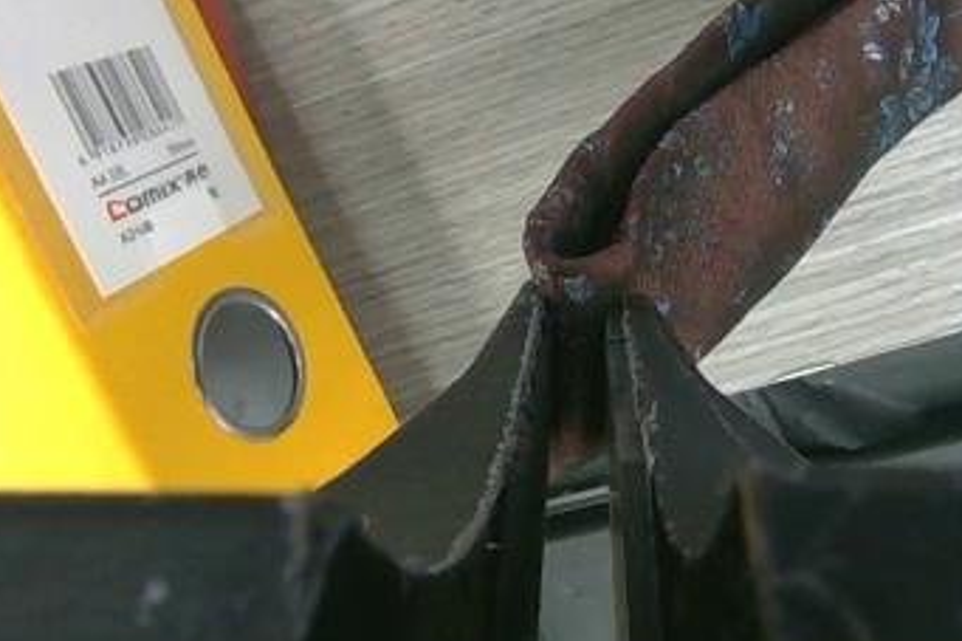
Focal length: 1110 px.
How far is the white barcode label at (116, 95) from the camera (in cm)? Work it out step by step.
True size ≈ 1.6 cm
Edges: (102, 61), (137, 144)
Size in pixels = √((137 − 102)² + (144 − 61)²) = 90 px
Depth = focal length × true size / size in pixels = 1110 × 1.6 / 90 = 19.7 cm
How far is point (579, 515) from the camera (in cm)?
29.7
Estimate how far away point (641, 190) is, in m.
0.171
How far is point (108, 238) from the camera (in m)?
0.190
